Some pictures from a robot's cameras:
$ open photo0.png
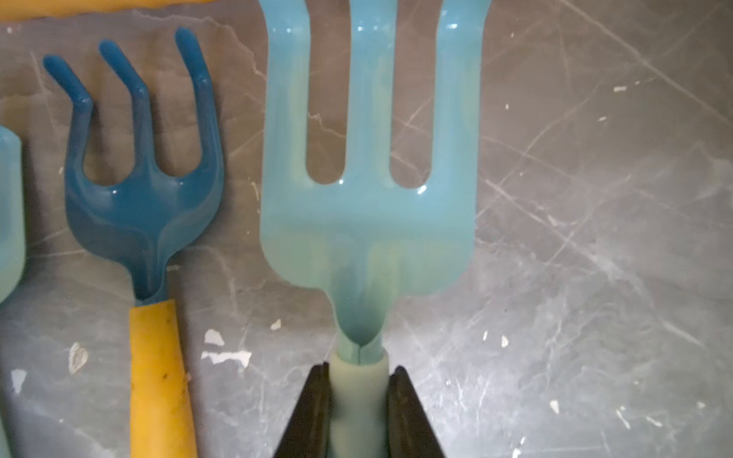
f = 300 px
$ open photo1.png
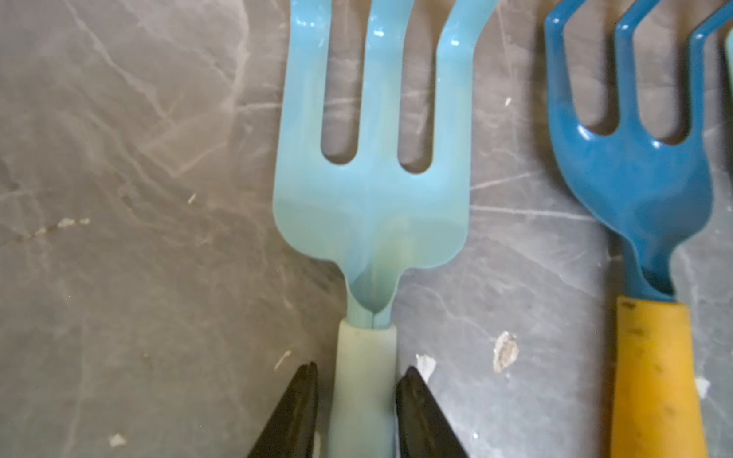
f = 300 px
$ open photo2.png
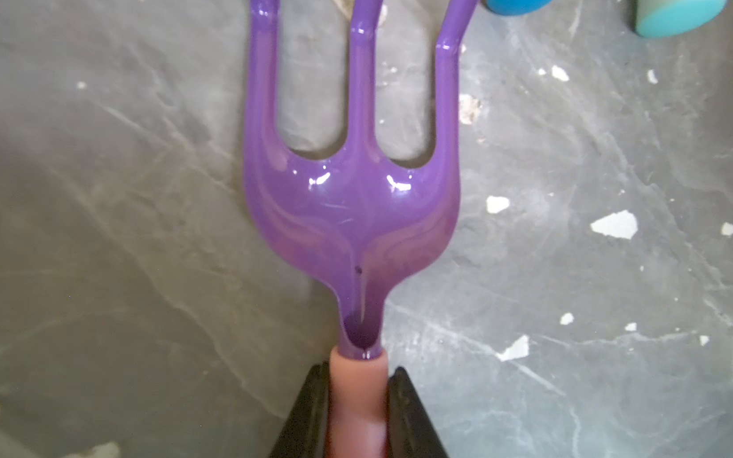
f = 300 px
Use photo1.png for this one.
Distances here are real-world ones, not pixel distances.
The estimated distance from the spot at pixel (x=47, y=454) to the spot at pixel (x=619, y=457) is 7.0 inches.
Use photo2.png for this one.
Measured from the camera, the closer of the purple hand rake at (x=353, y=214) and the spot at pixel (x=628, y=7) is the purple hand rake at (x=353, y=214).
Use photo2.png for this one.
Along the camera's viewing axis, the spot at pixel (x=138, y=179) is 3.1 inches out.
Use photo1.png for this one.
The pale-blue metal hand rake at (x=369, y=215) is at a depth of 3.8 inches.
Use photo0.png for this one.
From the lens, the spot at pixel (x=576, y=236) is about 6.0 inches away.
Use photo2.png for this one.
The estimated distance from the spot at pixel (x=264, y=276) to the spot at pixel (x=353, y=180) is 1.6 inches.
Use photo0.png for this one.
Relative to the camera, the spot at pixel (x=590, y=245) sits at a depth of 6.0 inches.
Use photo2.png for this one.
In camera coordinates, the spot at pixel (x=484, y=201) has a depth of 4.5 inches.
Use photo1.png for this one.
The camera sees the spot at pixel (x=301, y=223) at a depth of 3.7 inches.
